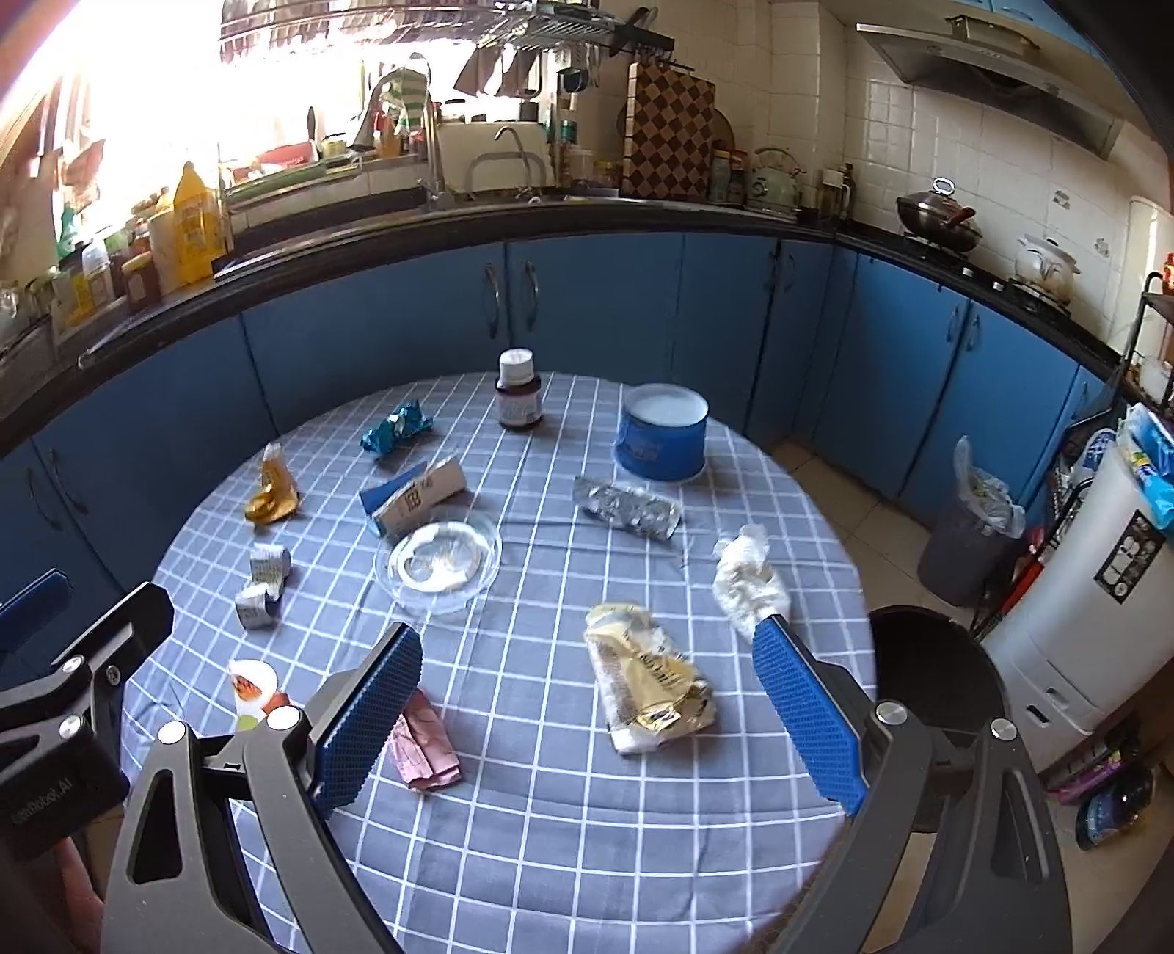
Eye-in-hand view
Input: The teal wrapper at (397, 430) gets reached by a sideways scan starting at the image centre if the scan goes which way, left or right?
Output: left
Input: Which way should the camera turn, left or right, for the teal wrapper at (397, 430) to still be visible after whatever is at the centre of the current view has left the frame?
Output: left
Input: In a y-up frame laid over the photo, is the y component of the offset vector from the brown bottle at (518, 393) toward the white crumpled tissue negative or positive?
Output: negative
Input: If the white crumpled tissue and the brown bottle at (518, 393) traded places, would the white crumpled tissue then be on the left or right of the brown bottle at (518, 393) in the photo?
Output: left
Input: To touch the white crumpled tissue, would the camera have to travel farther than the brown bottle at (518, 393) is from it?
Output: no
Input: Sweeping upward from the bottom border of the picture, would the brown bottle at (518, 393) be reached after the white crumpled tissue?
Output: yes
